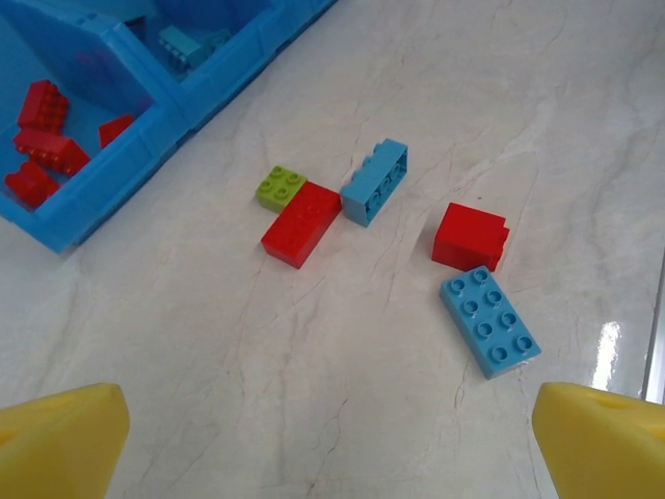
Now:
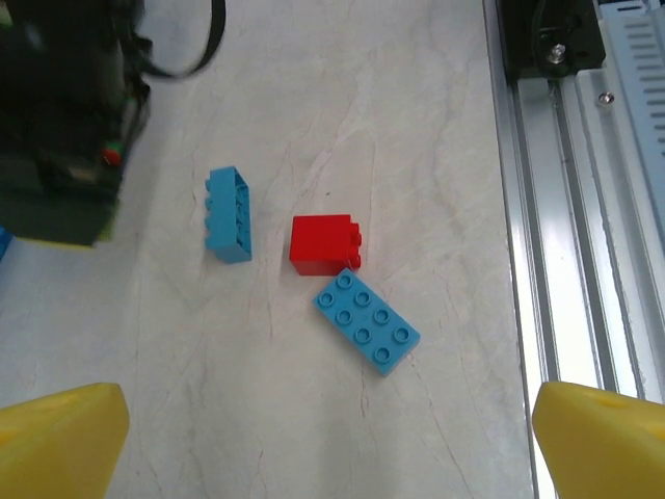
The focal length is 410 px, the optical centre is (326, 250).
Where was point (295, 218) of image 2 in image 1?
[451, 204]
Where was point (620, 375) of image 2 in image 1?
out of view
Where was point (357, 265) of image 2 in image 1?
[492, 269]
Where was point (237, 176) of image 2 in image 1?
[404, 153]
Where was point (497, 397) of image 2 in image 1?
hidden
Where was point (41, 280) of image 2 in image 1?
[196, 184]
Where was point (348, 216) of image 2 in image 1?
[503, 220]
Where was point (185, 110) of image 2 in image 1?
[365, 86]
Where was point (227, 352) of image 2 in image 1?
[341, 301]
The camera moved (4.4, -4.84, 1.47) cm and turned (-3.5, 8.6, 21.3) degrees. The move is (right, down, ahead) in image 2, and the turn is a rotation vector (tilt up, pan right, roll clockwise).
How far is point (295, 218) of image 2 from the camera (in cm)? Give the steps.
Same point in image 1: (451, 204)
Lens distortion: small
With the camera's turn undone = (451, 204) rotated by (3.5, -8.6, -21.3) degrees = (360, 150)
Shift in y = 150 - 218 = -68 px
Pixels from centre = 150 - 250 = -100 px
Depth = (focal length × move down - pixels from centre × move ahead) / shift = (410 × (-4.84) - (-100) × 1.47) / (-68) = (-1984.4 - (-147)) / (-68) = -1837.4 / (-68) = 27.0 cm
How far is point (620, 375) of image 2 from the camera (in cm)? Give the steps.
Same point in image 1: out of view, so can't triangulate
Estimated depth ≈ 23.0 cm
